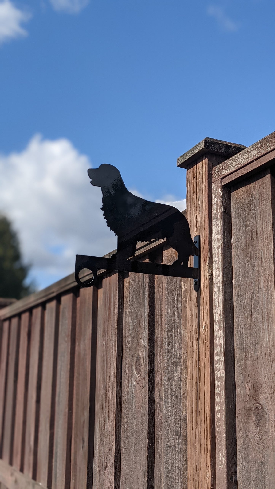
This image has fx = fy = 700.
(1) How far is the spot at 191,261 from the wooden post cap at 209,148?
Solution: 1 foot
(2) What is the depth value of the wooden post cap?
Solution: 6 feet
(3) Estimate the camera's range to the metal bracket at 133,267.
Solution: 6 feet
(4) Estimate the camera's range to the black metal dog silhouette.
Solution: 6 feet
